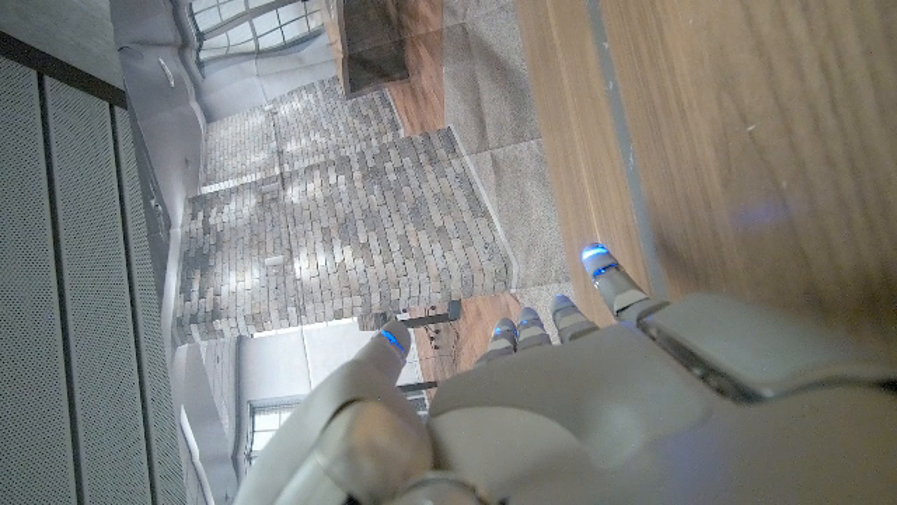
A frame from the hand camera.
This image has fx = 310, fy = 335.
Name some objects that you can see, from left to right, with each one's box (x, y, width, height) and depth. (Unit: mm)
1. window: [189, 0, 133, 69], 642 mm
2. window: [247, 403, 50, 63], 624 mm

